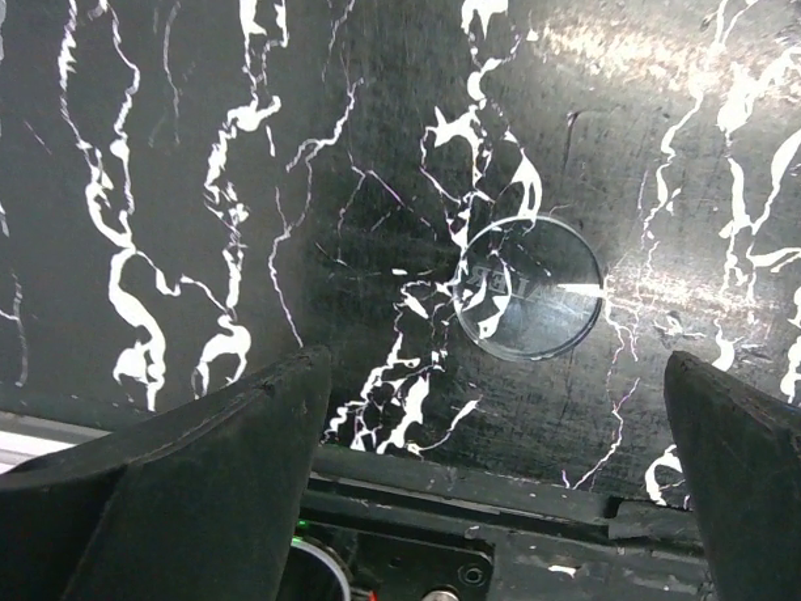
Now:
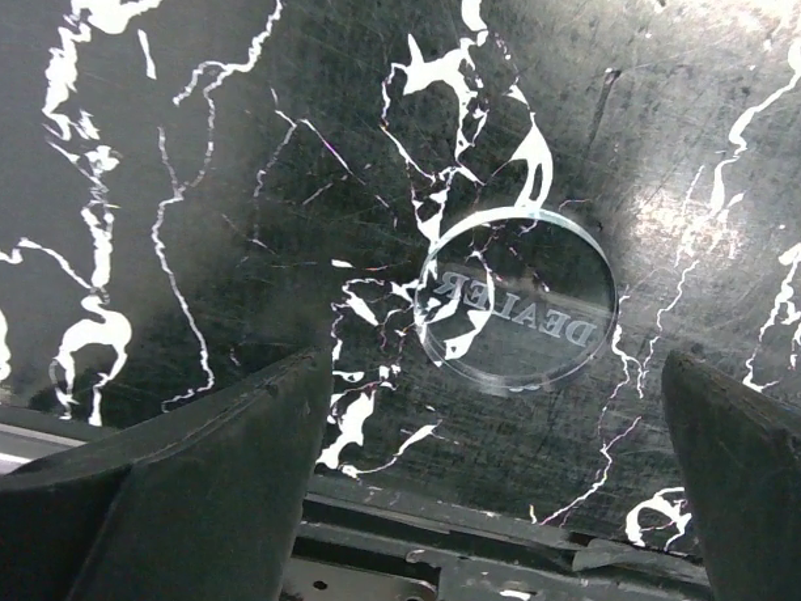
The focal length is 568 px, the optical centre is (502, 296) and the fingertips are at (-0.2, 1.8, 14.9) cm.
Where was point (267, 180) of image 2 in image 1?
[347, 215]
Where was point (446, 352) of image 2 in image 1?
[480, 333]
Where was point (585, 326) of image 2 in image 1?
[582, 299]
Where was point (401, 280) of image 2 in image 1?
[442, 280]
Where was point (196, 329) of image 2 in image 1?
[297, 334]
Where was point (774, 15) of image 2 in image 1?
[673, 64]
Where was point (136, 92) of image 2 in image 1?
[263, 165]
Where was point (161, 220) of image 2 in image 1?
[275, 252]
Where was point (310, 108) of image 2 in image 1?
[374, 162]
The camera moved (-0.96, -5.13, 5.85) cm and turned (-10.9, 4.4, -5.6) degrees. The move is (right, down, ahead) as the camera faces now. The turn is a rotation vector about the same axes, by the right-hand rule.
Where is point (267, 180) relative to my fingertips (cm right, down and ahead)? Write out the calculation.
Match in image 1: (347, 215)
Lens distortion: small
Corrected for the turn = (347, 215) rotated by (10.9, -4.4, 5.6) degrees = (305, 78)
Shift in y = 78 - 180 = -102 px
Pixels from centre = 78 - 296 = -218 px
Depth = (focal length × move down - pixels from centre × move ahead) / shift = (568 × (-5.13) - (-218) × 5.85) / (-102) = (-2913.84 - (-1275.3)) / (-102) = -1638.54 / (-102) = 16.1 cm
Right of the camera = (x - centre x) × depth / focal length = (267 - 502) × 16.1 / 568 = -6.7 cm
Down from the camera = (y - centre y) × depth / focal length = (180 - 296) × 16.1 / 568 = -3.3 cm
From the fingertips = (right, down, depth) - fingertips = (-6.7, -3.3, 16.1) - (-0.2, 1.8, 14.9) = (-6.5, -5.1, 1.2) cm
Is that point where the fingertips would close? no
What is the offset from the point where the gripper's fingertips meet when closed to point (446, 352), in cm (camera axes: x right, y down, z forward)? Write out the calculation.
Match in image 1: (480, 333)
Lens distortion: small
Corrected for the turn = (480, 333) rotated by (10.9, -4.4, 5.6) degrees = (438, 220)
Shift in y = 220 - 352 = -132 px
Pixels from centre = 220 - 296 = -76 px
Depth = (focal length × move down - pixels from centre × move ahead) / shift = (568 × (-5.13) - (-76) × 5.85) / (-132) = (-2913.84 - (-444.6)) / (-132) = -2469.24 / (-132) = 18.7 cm
Right of the camera = (x - centre x) × depth / focal length = (446 - 502) × 18.7 / 568 = -1.8 cm
Down from the camera = (y - centre y) × depth / focal length = (352 - 296) × 18.7 / 568 = 1.8 cm
From the fingertips = (right, down, depth) - fingertips = (-1.8, 1.8, 18.7) - (-0.2, 1.8, 14.9) = (-1.6, 0.0, 3.8) cm
Is that point where the fingertips would close? no
